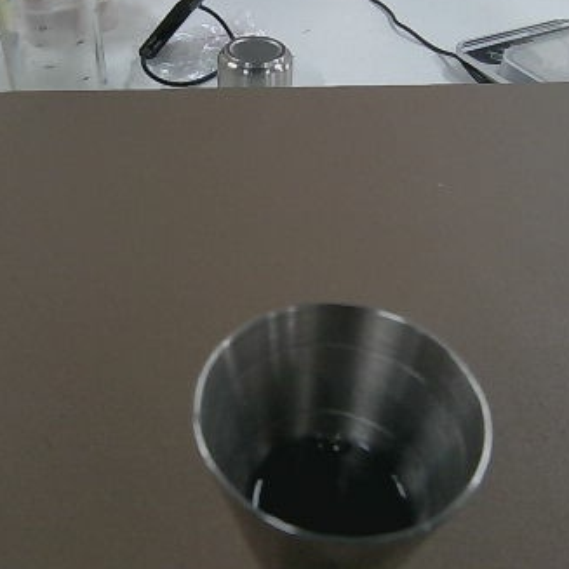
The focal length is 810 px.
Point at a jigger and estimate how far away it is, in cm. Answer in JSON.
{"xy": [343, 428], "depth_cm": 15.5}
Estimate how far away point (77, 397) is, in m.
0.274
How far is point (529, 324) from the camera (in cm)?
31.3
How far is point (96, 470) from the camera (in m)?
0.252
